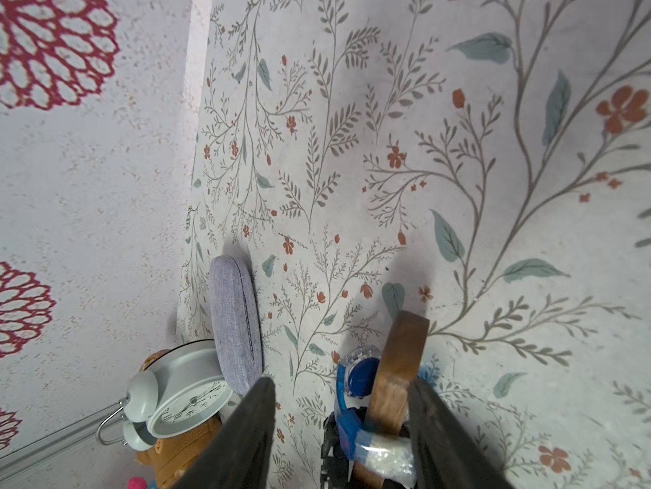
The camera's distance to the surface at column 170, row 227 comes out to 0.498 m.
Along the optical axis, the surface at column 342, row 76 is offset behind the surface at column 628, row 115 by 0.098 m.
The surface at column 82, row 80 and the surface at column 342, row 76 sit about 0.319 m from each other.
